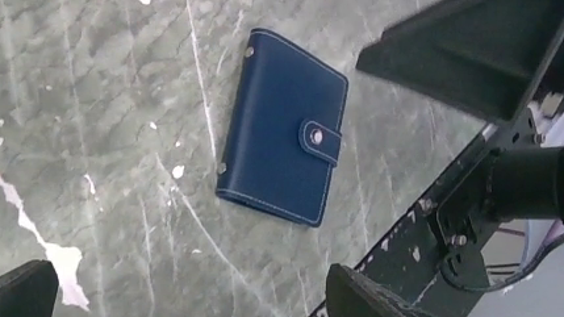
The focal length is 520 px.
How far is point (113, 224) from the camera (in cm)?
26.6
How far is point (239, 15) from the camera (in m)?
0.313
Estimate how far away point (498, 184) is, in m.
0.448
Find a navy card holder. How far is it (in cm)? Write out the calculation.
Pixel: (284, 132)
Endpoints: (267, 212), (304, 50)
Span in the image = √((304 − 267)² + (212 − 50)²) = 166 px
Real span ≈ 10.3 cm
Distance from the camera = focal length × real span / span in the image = 520 × 10.3 / 166 = 32.3 cm
